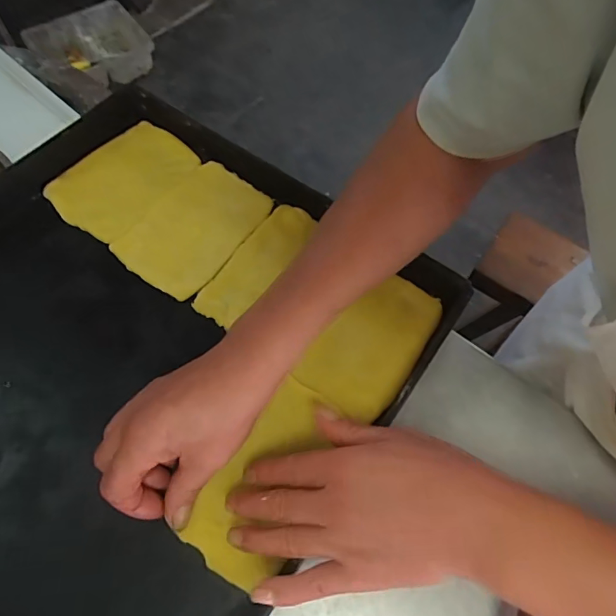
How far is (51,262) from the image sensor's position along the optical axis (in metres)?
0.446

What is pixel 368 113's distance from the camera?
1711 millimetres

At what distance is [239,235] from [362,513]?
0.287 m

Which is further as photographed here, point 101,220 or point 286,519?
point 101,220

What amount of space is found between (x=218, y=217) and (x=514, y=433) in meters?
0.339

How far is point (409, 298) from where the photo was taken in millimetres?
435

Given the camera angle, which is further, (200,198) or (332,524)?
(200,198)

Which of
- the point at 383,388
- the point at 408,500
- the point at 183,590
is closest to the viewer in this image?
the point at 408,500

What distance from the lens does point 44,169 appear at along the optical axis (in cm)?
47.5

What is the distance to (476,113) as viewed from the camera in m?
0.292

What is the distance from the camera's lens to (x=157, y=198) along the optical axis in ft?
1.554

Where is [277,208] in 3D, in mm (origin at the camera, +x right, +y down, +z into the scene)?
(-31, -102, 481)

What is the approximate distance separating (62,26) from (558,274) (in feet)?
5.715

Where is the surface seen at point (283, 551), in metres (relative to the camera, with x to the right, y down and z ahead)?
(-0.015, 0.153, 0.297)

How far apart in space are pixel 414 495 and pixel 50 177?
0.453m

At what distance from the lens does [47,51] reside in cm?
155.5

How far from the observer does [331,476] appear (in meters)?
0.296

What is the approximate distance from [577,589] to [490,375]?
210 millimetres

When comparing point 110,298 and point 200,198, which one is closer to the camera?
point 110,298

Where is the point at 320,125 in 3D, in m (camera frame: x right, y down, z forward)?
(0.046, -0.645, 1.670)

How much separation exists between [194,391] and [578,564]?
236mm

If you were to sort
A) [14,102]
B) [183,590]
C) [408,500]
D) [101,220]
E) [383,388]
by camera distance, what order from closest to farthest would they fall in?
[408,500] < [183,590] < [383,388] < [101,220] < [14,102]

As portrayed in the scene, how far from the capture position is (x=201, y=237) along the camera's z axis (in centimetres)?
46.4
